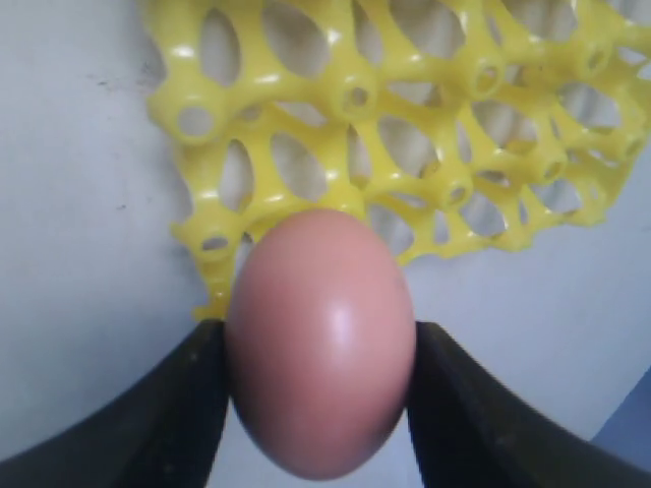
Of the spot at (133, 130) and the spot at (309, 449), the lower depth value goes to the spot at (309, 449).
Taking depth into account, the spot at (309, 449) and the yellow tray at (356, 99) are 10.3 centimeters apart.
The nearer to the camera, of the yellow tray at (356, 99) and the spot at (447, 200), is the yellow tray at (356, 99).
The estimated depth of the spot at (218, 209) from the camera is 17.0 centimeters.
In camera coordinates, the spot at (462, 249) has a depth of 24.8 centimeters.
